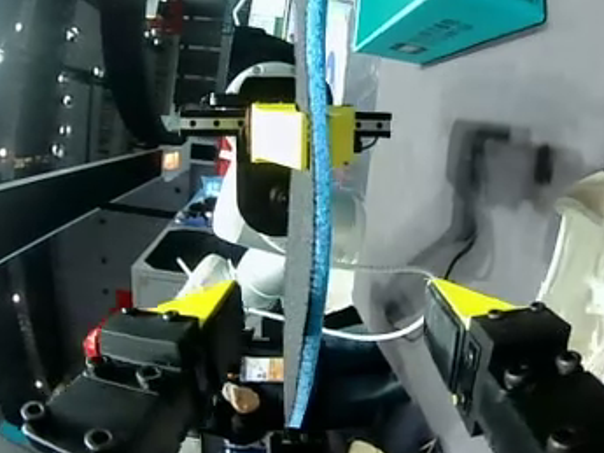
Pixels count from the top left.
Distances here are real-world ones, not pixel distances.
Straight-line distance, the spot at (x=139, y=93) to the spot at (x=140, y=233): 2.9 m.
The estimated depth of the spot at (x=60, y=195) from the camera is 6.5 m.
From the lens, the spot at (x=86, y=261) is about 7.0 m away.
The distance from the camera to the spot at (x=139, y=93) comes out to 6.9 m.
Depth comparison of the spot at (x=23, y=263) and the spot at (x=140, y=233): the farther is the spot at (x=140, y=233).
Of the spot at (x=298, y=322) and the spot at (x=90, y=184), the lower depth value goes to the spot at (x=298, y=322).
